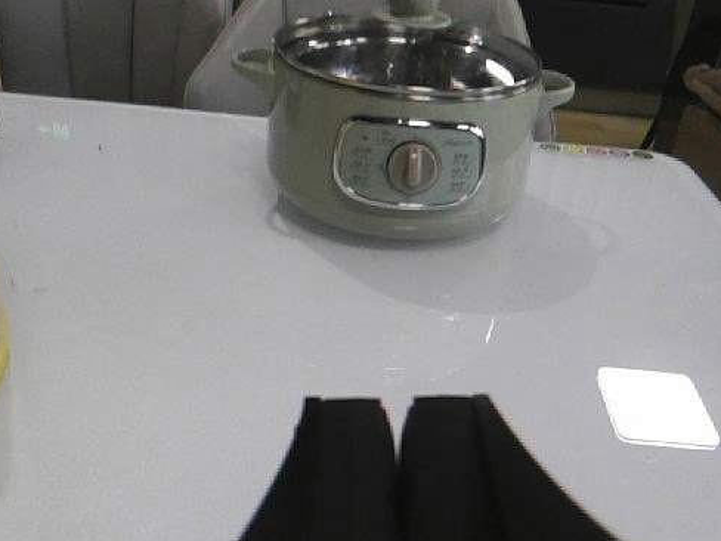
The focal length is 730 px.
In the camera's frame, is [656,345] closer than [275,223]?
Yes

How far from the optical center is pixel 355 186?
22.79 inches

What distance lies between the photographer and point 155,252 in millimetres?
595

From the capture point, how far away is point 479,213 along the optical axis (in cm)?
61.0

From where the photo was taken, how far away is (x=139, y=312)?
0.522 meters

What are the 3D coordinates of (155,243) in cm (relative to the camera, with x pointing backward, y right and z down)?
(-60.7, -16.8, -2.3)

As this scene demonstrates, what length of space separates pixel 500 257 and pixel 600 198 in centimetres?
19.1

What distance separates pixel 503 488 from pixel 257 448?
1.128 feet

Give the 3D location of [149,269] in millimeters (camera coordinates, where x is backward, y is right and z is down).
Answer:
(-573, -163, -1)

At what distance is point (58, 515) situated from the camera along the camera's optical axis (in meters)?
0.373

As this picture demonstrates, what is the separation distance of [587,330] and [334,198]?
0.225 m

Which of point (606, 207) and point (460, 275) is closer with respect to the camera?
point (460, 275)

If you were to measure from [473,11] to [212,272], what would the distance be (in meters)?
0.595

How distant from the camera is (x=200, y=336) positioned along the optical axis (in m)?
0.503

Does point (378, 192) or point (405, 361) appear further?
point (378, 192)

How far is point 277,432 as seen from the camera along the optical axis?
0.431 meters

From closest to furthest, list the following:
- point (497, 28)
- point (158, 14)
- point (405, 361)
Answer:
point (405, 361) < point (497, 28) < point (158, 14)

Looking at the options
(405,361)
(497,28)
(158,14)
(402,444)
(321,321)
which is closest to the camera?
(402,444)

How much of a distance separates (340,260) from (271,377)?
15.9 cm

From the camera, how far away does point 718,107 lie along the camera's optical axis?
1.488 metres

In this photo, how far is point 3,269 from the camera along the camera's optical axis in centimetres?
55.9

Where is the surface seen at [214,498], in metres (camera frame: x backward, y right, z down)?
(-0.387, -0.076, 0.119)

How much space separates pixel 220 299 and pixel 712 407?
34.9cm
